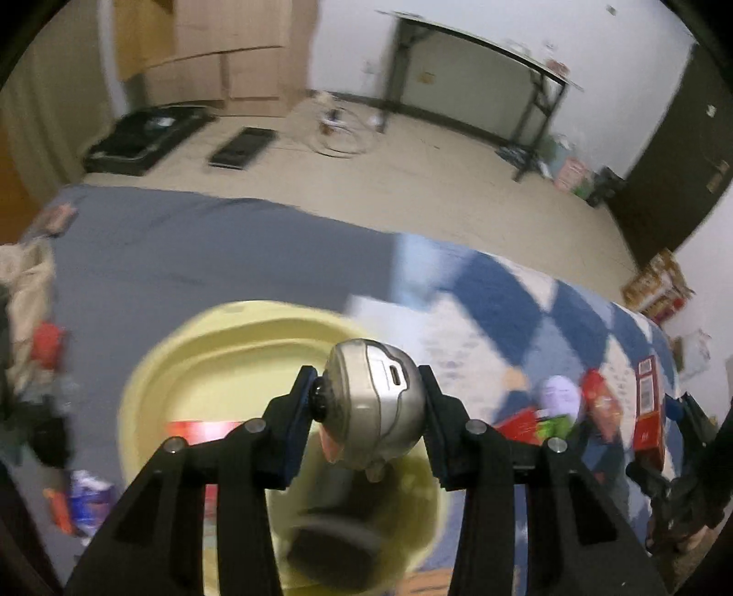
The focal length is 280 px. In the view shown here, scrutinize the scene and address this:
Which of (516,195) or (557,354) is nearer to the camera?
(557,354)

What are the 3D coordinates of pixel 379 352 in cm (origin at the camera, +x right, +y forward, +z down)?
(0.5, 9.8, 1.7)

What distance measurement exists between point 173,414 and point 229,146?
131.6cm

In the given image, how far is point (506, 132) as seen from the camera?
4.643 feet

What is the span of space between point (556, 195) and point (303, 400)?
1.853 m

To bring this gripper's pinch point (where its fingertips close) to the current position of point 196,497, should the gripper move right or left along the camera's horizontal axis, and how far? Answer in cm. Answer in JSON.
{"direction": "left", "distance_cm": 4.7}

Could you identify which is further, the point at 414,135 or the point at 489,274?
the point at 414,135

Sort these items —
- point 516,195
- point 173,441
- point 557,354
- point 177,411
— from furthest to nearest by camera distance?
point 516,195 > point 557,354 > point 177,411 > point 173,441

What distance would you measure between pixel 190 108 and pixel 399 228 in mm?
1489

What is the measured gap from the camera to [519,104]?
47.93 inches

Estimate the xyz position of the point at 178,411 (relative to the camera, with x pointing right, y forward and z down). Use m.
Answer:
(-0.162, 0.191, 0.092)

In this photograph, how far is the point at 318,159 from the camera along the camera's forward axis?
3.675ft

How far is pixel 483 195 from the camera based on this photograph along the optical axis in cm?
116.4

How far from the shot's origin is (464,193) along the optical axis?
114.6 centimetres

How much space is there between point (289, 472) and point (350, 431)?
0.081ft

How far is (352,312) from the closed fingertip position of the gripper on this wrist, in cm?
13.5

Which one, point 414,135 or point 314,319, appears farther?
point 414,135

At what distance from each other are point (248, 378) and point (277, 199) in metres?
0.910

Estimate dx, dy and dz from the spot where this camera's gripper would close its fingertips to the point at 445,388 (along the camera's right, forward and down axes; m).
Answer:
(0.072, 0.107, 0.040)

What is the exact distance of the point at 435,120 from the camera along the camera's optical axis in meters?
1.495

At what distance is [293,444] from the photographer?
75 millimetres

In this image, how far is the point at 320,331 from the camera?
225mm

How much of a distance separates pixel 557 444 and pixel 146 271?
14.60 inches

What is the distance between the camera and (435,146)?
133.3 cm

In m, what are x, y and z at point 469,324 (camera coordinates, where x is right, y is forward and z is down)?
(0.104, 0.266, 0.019)

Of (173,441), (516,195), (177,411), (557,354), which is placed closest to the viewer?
(173,441)

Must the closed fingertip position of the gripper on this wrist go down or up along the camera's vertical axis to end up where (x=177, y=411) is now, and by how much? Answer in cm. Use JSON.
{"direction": "down", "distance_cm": 5.7}
